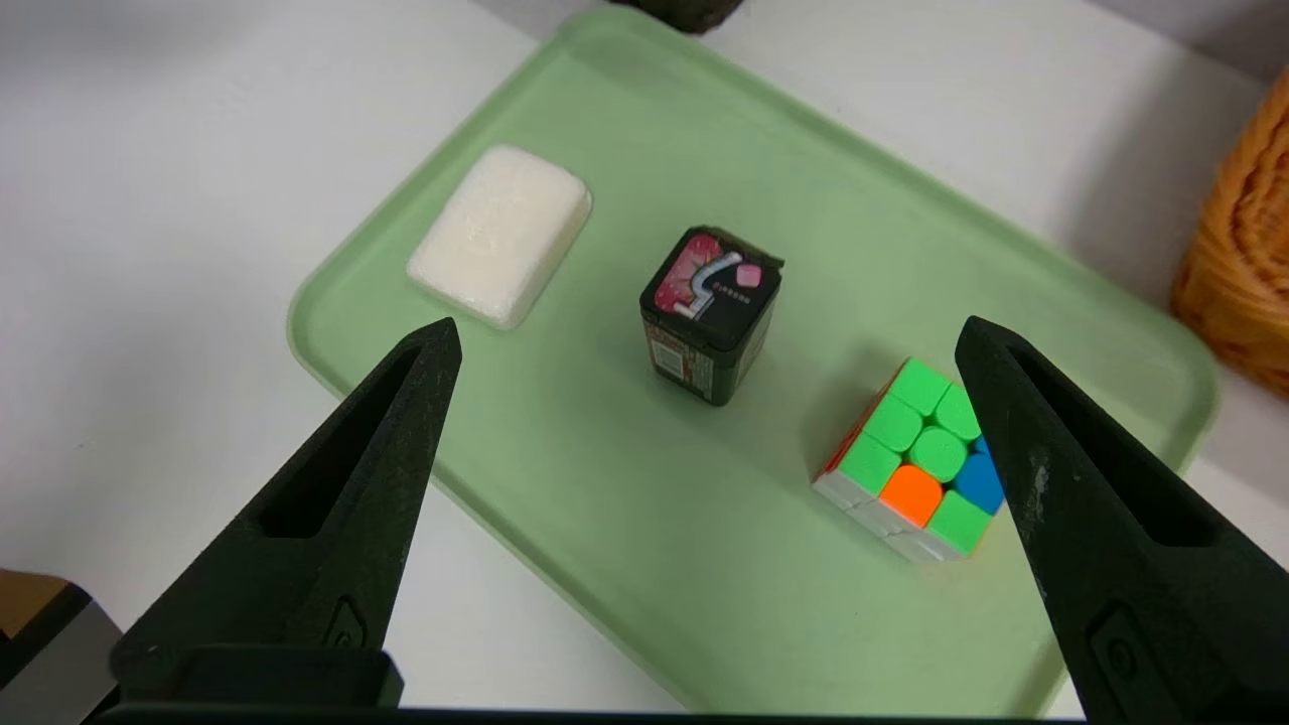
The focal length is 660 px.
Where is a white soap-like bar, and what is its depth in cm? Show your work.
Pixel: (500, 234)
Opposite edges: (455, 305), (549, 162)
Apparent size = sqrt((549 - 455)**2 + (305 - 162)**2) = 171 px
Actual size ~ 8.6 cm
Distance = focal length * actual size / apparent size = 660 * 8.6 / 171 = 33.2 cm
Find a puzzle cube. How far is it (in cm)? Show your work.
Pixel: (916, 458)
Opposite edges: (859, 418), (994, 515)
Apparent size = sqrt((994 - 859)**2 + (515 - 418)**2) = 166 px
Actual size ~ 5.8 cm
Distance = focal length * actual size / apparent size = 660 * 5.8 / 166 = 23.1 cm
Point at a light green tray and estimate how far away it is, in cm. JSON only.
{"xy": [654, 564], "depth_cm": 29.0}
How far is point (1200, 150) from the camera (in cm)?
33.8
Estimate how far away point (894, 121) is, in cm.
35.6
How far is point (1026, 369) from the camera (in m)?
0.10
